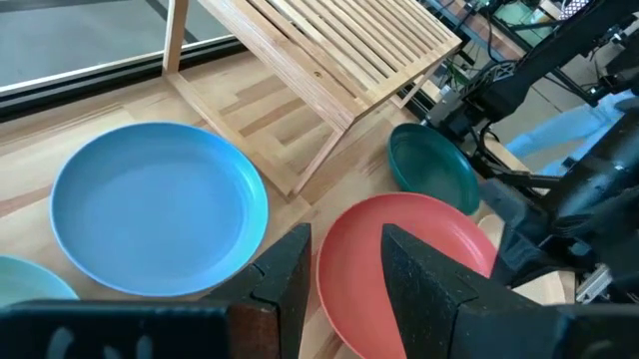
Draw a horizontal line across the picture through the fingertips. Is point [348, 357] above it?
no

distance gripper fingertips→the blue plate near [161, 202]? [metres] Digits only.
0.301

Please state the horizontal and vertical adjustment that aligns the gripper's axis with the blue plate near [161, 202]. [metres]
left: 0.185 and down: 0.085

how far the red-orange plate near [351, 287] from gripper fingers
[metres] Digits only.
0.289

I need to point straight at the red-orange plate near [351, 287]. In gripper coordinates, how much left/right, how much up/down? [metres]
right: 0.024 and down: 0.190

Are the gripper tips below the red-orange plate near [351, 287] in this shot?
no

